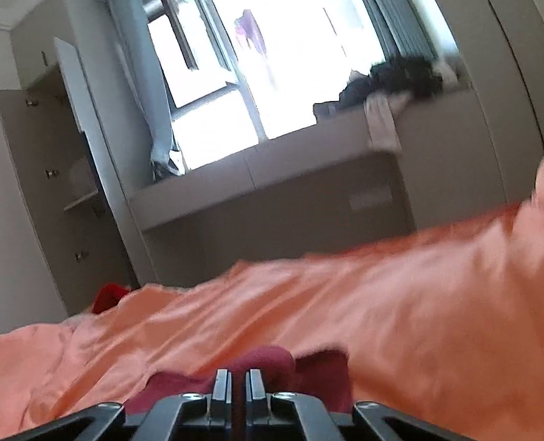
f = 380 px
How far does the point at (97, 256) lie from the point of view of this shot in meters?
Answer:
about 2.34 m
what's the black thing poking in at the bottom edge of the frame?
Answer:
the gripper
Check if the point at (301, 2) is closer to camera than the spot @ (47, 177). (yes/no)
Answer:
no
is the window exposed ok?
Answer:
No, it's blown out to white in places by the bright daylight.
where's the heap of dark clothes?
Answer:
on the ledge by the window
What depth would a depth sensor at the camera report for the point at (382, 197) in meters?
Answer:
about 2.19 m
